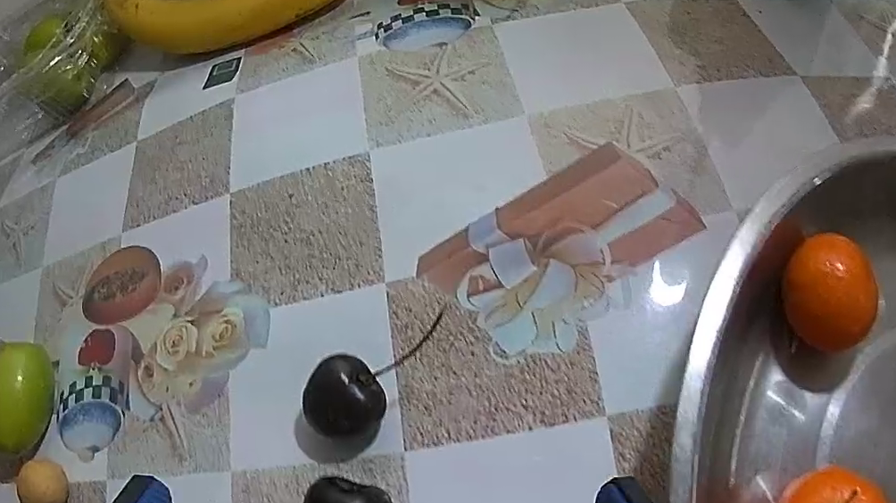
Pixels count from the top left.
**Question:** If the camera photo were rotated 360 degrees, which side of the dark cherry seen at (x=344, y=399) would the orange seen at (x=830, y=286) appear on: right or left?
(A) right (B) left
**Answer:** (A)

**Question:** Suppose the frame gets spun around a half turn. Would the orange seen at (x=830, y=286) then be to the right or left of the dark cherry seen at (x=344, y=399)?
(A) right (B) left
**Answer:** (B)

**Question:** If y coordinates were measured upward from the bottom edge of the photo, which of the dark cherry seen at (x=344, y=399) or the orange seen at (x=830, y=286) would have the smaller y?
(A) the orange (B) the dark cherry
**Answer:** (B)

